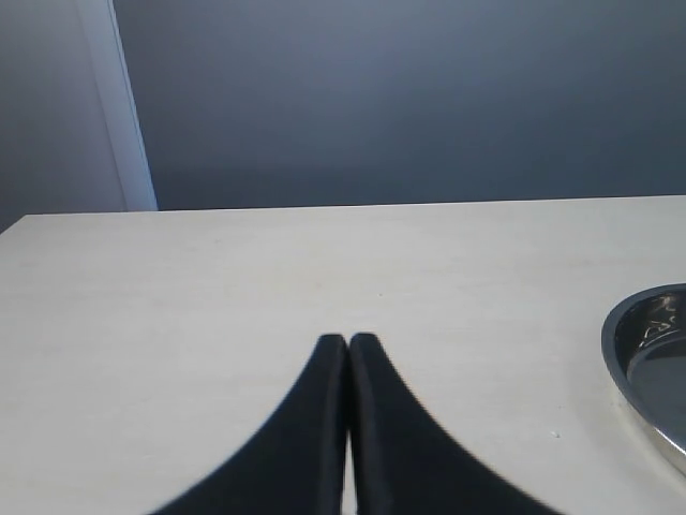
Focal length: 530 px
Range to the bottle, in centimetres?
not found
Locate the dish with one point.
x=616, y=349
